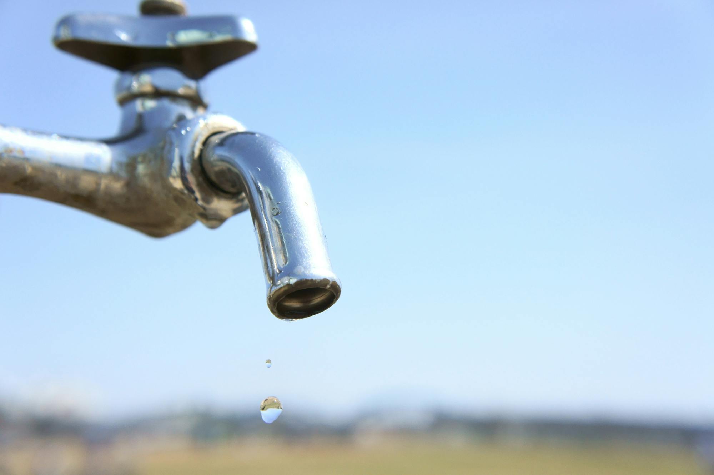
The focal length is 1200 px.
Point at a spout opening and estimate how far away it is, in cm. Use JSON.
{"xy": [305, 303], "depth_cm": 28.0}
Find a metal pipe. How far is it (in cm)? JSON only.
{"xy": [277, 220], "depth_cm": 28.6}
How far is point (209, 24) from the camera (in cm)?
36.5
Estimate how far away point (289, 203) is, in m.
0.289
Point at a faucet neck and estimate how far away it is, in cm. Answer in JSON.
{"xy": [158, 85], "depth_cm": 37.3}
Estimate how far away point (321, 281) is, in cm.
27.0
